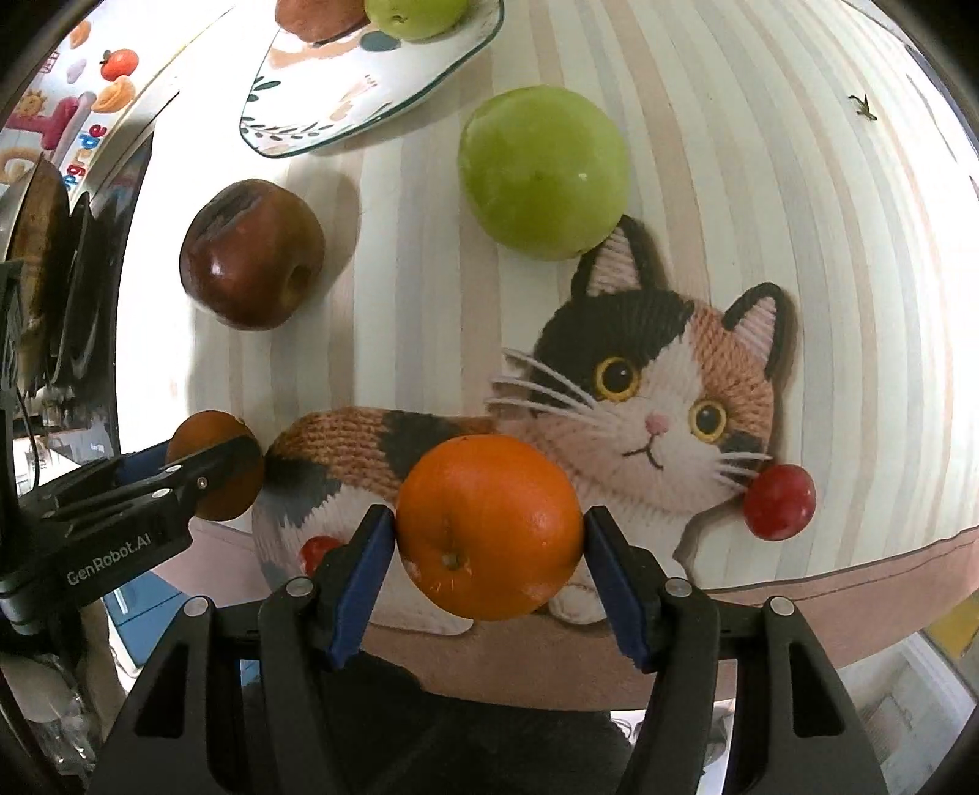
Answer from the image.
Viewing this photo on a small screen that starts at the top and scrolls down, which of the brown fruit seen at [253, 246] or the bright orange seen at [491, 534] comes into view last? the bright orange
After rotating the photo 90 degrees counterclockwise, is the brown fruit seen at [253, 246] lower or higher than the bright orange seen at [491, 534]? lower
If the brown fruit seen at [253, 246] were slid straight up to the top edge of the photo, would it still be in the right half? no
